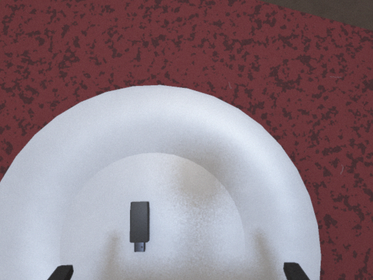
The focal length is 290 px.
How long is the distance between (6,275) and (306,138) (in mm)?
246

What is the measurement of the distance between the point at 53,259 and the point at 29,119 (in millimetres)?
112

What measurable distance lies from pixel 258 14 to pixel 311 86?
0.08 m

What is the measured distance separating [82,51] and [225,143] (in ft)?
0.47

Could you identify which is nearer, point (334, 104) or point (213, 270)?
point (213, 270)

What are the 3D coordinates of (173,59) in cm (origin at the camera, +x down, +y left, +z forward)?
(-6.8, 1.1, 24.8)

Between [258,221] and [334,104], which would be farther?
[334,104]

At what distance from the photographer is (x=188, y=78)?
0.24 metres

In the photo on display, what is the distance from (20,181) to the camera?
221mm

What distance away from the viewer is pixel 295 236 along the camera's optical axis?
0.684ft

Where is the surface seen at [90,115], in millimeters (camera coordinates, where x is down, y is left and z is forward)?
(-18, 74, 228)

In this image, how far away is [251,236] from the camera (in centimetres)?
21.6

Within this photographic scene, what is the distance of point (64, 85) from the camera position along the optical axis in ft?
0.81

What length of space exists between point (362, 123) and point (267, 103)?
0.08m

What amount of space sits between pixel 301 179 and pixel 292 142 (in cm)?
3.4

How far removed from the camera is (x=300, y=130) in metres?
0.23

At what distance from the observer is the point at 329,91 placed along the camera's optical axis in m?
0.24

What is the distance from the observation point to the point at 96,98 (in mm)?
228

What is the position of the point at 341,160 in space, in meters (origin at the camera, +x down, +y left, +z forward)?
(0.016, -0.123, 0.230)

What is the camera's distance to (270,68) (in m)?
0.24
